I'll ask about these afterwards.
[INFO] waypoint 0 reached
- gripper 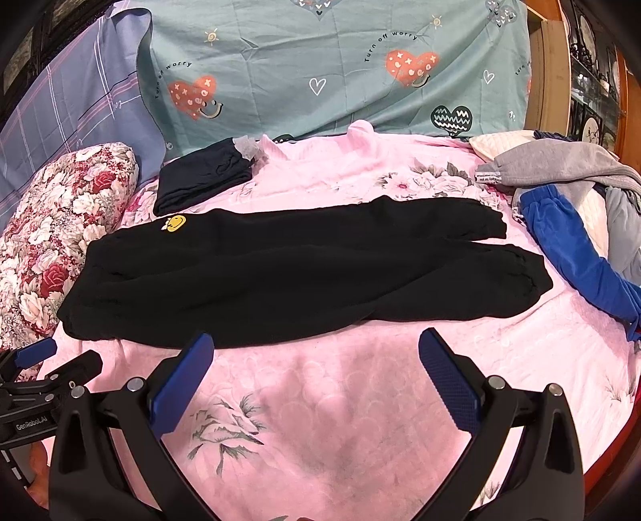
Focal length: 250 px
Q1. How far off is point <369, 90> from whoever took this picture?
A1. 20.5 inches

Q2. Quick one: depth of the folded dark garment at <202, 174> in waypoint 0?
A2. 18.0 inches

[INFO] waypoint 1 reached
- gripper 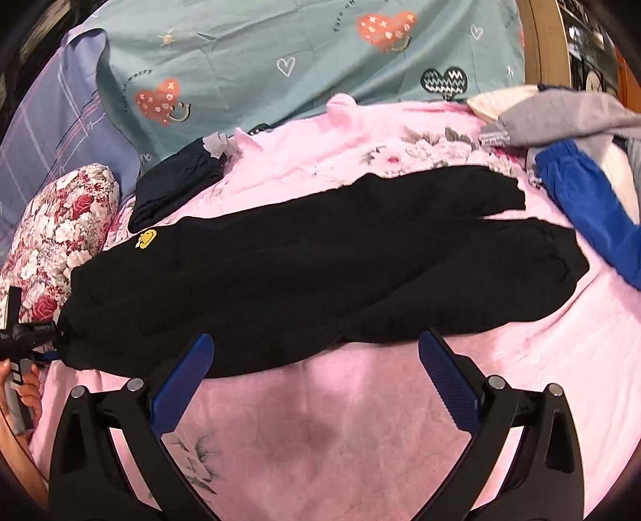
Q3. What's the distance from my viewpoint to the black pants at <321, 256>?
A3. 8.7 inches

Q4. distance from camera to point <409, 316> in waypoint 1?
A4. 6.5 inches

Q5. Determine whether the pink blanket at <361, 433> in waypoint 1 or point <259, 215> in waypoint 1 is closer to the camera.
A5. the pink blanket at <361, 433> in waypoint 1

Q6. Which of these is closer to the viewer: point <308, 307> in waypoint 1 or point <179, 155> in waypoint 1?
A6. point <308, 307> in waypoint 1

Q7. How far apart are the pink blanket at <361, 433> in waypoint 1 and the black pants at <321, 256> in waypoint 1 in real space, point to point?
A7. 5.9 inches

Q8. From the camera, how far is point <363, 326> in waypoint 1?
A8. 6.4 inches

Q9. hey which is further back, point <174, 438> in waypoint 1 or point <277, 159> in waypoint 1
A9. point <277, 159> in waypoint 1

